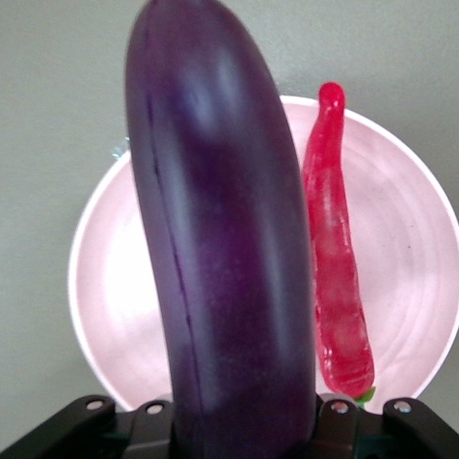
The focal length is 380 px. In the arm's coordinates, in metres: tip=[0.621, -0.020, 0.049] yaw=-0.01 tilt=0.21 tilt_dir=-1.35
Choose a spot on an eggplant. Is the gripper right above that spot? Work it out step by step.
Eggplant: at (224, 241)
Where the gripper would land: (262, 314)
Error right in the picture ≈ -0.004 m
Error up in the picture ≈ 0.085 m
Picture right, in the arm's axes = (cos(yaw), sin(yaw)) = (cos(-0.01), sin(-0.01)) = (1.000, -0.010)
Picture up, in the arm's axes = (-sin(yaw), cos(yaw)) = (0.010, 1.000)
Move = error right × picture right + error up × picture up = -0.004 × (1.000, -0.010) + 0.085 × (0.010, 1.000) = (-0.003, 0.085) m
Goal = tip + move = (0.621, -0.020) + (-0.003, 0.085) = (0.618, 0.065) m
Distance to move = √((-0.003)² + 0.085²) = 0.085 m
Lined up (within 0.02 m)? 0.085 ≥ 0.02, so no
